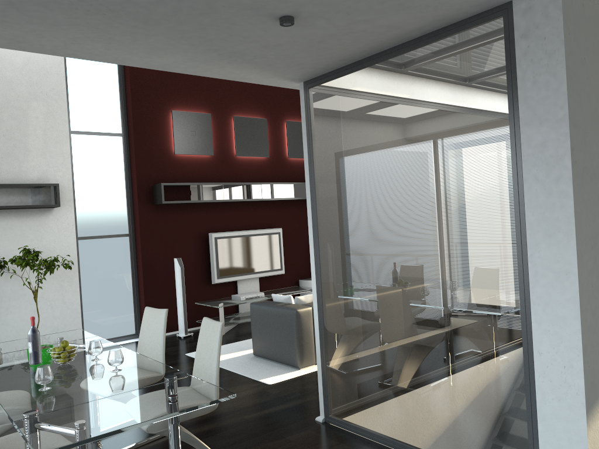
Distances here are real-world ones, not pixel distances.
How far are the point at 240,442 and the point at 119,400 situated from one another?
4.68 feet

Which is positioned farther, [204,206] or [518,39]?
[204,206]

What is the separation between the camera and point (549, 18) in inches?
102

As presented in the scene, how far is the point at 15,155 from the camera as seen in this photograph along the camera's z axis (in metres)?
6.66

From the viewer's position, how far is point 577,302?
257 centimetres

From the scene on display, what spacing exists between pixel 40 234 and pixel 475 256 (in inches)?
230

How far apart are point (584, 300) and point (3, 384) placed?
3305 mm

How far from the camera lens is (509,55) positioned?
9.07 ft

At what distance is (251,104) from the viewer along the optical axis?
8.98m

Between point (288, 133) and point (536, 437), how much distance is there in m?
7.34

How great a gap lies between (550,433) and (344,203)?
194 cm

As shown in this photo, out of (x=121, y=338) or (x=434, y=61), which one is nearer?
(x=434, y=61)

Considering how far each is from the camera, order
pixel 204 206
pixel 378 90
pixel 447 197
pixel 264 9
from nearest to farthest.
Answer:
pixel 264 9 → pixel 447 197 → pixel 378 90 → pixel 204 206

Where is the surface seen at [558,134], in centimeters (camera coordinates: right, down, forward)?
(130, -45, 259)

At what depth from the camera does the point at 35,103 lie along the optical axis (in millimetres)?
6827

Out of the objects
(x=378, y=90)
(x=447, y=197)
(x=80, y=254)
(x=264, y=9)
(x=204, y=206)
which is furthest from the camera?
(x=204, y=206)

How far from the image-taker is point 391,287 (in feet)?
11.5

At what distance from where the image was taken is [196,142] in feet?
27.0

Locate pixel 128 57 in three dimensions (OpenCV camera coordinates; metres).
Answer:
(-1.07, -1.05, 3.25)

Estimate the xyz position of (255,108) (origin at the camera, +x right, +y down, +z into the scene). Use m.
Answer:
(-0.77, -2.02, 9.02)

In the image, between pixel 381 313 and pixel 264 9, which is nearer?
pixel 264 9

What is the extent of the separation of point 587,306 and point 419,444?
1.45 m

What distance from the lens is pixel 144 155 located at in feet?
25.4
